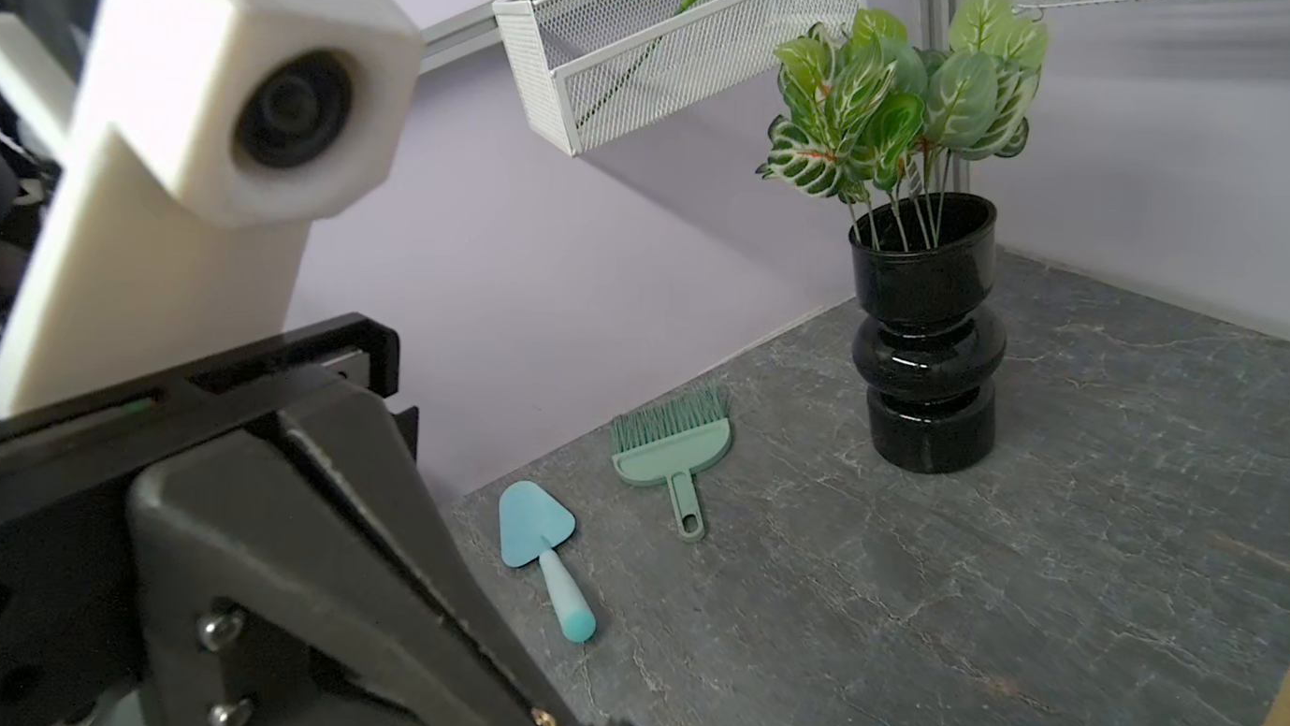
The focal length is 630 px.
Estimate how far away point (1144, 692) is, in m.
0.34
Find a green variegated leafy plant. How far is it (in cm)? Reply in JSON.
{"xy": [893, 108], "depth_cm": 37.2}
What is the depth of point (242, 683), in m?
0.11
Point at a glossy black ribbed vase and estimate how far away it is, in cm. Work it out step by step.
Position in the image: (931, 341)
Endpoints: (918, 213), (940, 472)
Apparent size = sqrt((940 - 918)^2 + (472 - 213)^2) = 260 px
Physical size: about 18.3 cm
Depth = focal length * physical size / apparent size = 630 * 18.3 / 260 = 44.3 cm
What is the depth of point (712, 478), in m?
0.57
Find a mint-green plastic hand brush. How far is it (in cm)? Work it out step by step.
Position in the image: (674, 435)
Endpoints: (616, 468), (716, 462)
Apparent size = sqrt((716 - 616)^2 + (468 - 462)^2) = 100 px
Physical size: about 9.7 cm
Depth = focal length * physical size / apparent size = 630 * 9.7 / 100 = 61.1 cm
